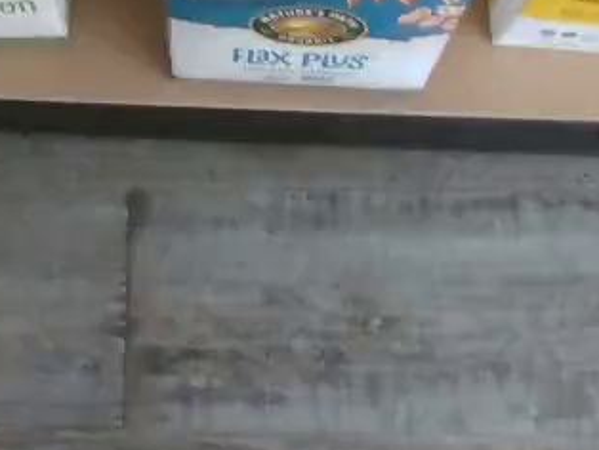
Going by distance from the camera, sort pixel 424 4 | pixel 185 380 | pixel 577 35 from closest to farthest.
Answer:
pixel 424 4
pixel 577 35
pixel 185 380

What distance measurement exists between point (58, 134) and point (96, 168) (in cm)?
3.0

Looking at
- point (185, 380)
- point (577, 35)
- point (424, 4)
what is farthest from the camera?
point (185, 380)

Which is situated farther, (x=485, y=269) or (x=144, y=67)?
(x=485, y=269)

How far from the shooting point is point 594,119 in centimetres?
58.9

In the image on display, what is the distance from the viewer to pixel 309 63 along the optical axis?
0.535 m

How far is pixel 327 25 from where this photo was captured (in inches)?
19.43

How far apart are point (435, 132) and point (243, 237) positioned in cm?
12.0

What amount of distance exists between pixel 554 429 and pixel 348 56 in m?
0.245

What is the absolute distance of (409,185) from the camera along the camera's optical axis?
652 mm

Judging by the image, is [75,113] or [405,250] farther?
[405,250]

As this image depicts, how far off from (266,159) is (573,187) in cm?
17.2

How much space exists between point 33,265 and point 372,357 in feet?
0.637

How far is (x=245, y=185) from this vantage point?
64.5 centimetres

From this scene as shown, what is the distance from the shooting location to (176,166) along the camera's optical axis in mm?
645

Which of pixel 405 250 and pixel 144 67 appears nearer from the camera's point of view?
pixel 144 67

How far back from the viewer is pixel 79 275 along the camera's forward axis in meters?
0.630

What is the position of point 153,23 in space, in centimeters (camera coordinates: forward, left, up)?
(57.6, 7.4, 10.2)

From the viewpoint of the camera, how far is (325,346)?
63.3 centimetres

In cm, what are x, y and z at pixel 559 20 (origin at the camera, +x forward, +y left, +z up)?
(54.5, -12.0, 9.5)

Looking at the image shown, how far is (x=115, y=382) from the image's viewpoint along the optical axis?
2.039 feet

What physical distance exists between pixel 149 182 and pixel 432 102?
0.544 ft

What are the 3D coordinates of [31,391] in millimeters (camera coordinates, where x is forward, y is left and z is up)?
(618, 146, -91)
